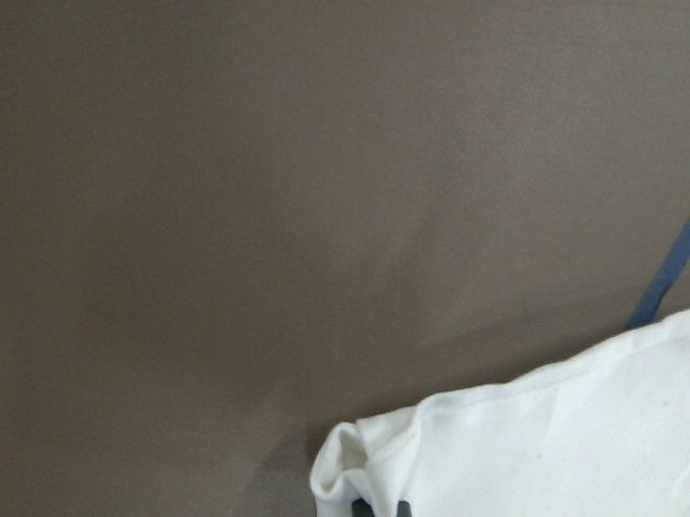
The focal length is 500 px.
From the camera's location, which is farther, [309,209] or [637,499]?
[637,499]

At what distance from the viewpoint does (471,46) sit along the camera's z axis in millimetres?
174

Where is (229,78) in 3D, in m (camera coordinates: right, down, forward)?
(-0.036, -0.057, 0.156)

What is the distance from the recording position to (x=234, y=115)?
15.6 cm

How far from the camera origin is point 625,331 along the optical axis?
193 millimetres

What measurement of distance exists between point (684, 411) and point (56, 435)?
0.224 meters

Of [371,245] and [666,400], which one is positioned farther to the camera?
[666,400]

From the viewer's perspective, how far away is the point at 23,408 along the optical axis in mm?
143

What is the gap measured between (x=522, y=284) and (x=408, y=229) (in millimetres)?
48

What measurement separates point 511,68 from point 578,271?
0.079 meters

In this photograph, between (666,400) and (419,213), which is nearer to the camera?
(419,213)

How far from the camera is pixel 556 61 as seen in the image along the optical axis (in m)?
0.182

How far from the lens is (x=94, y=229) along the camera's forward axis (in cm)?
14.7

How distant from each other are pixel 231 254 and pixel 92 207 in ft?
0.138

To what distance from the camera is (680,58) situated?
0.646 feet

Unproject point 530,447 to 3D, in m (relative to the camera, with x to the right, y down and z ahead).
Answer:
(0.065, 0.066, 0.176)

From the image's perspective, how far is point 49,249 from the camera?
144mm

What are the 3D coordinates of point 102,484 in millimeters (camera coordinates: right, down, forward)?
(-72, 66, 149)

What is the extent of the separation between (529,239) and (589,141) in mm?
44

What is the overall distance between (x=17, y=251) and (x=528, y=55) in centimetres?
17.8

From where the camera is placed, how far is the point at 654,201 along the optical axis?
19.6 cm
